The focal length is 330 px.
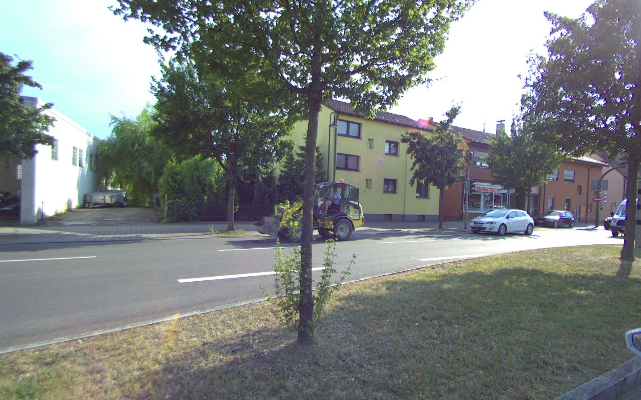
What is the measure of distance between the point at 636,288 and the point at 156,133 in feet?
48.4

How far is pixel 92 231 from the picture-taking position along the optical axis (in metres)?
12.5

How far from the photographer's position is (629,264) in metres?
8.21

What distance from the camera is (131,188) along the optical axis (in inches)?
969

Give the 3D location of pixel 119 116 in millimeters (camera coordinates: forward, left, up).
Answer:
(25244, 15618, 6314)

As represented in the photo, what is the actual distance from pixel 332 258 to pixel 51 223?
12.9m

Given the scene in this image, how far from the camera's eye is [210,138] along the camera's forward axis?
13.5 m

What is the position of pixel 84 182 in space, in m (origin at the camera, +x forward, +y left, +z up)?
(21.73, 15.73, 1.25)

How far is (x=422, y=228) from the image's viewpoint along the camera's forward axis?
19628 mm

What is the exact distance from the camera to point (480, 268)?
24.0 feet

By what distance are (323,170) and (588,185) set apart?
29129 millimetres

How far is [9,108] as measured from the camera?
1100 cm

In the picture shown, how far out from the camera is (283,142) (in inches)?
618

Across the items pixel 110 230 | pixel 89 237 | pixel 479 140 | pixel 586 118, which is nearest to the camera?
pixel 586 118

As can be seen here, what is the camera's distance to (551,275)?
6.66 meters

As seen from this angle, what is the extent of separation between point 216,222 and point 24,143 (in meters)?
8.20

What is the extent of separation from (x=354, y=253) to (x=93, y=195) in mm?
19623

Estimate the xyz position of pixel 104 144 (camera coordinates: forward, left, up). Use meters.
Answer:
(22.47, 14.94, 3.81)

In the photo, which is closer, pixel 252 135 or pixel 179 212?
pixel 252 135

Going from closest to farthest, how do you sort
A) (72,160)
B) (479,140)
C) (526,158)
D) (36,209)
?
(36,209) → (72,160) → (526,158) → (479,140)

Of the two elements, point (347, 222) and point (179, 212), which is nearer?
point (347, 222)

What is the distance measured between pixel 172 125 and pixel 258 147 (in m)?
3.57

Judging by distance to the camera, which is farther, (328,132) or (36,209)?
(328,132)
